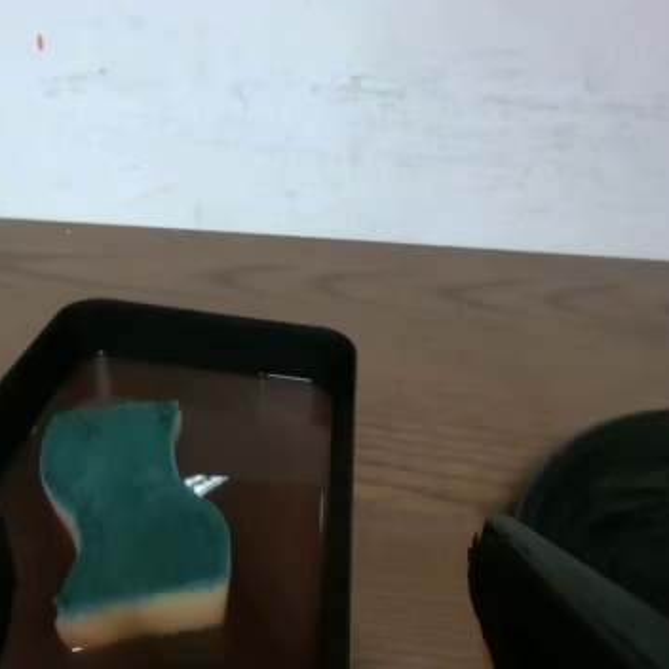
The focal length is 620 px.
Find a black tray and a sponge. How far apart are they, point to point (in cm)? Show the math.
Black tray: at (132, 329), depth ≈ 40.3 cm
Sponge: at (149, 576), depth ≈ 24.1 cm
Difference in the image plane ≈ 10.3 cm
Depth difference = 40.3 - 24.1 = 16.2 cm
Distance = √(difference in the image plane² + depth difference²) = √(10.3² + 16.2²) = 19.2 cm
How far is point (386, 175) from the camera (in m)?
0.58
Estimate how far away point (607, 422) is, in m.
0.35
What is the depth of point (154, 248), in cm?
57.7
